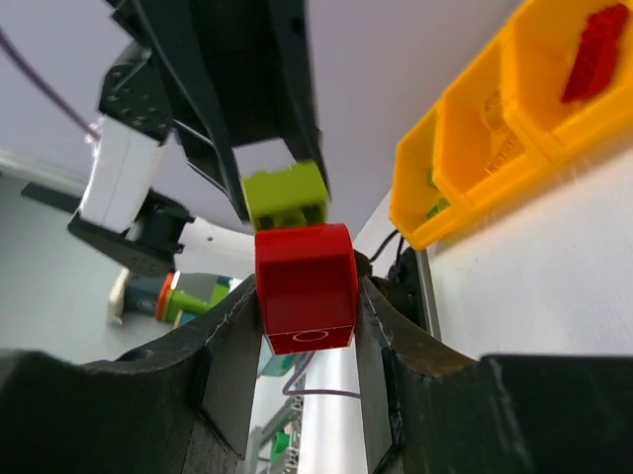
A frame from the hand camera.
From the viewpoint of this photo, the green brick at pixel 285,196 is 15.2 cm away.
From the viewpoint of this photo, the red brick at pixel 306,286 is 12.4 cm away.
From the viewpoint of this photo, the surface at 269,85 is 20.8 cm away.
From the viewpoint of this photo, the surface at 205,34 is 18.6 cm away.
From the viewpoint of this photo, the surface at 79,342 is 251.5 cm away.
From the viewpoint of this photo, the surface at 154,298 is 253.6 cm away.
